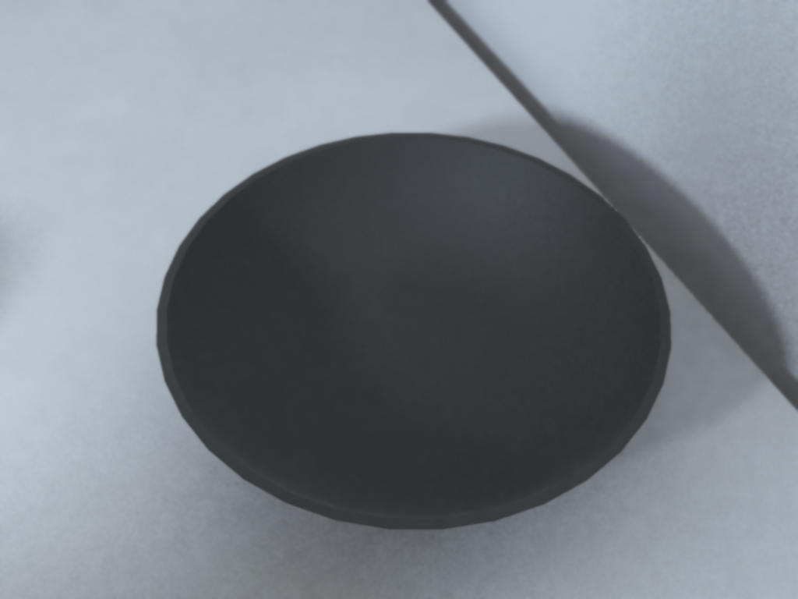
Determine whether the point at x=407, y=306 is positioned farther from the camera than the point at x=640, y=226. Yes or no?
No.
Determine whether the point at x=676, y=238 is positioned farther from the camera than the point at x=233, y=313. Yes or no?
Yes.
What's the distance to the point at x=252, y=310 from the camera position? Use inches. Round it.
11 inches.
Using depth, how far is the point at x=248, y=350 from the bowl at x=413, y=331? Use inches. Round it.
2 inches.
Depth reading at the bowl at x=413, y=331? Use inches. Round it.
12 inches.
